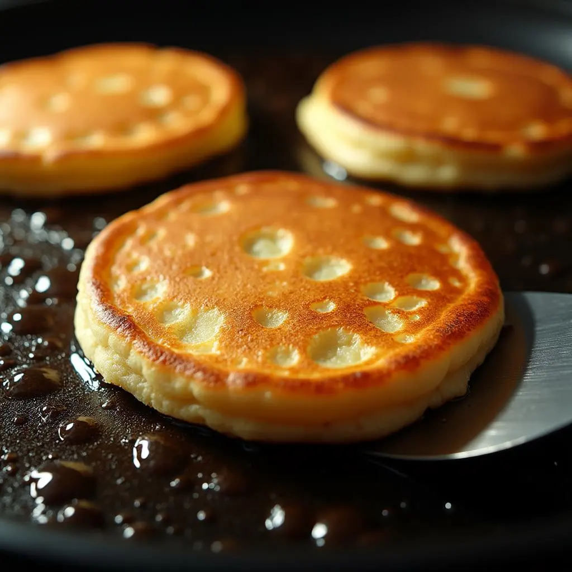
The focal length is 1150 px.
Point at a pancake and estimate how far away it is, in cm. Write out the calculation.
Position in the image: (287, 309)
Endpoints: (78, 299), (500, 319)
Size in the image = √((500 - 78)² + (319 - 299)²) = 422 px
Physical size ≈ 9.8 cm
Depth = focal length · physical size / size in the image = 1150 · 9.8 / 422 = 26.7 cm
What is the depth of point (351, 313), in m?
0.26
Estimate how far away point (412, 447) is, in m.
0.25
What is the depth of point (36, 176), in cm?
33.5
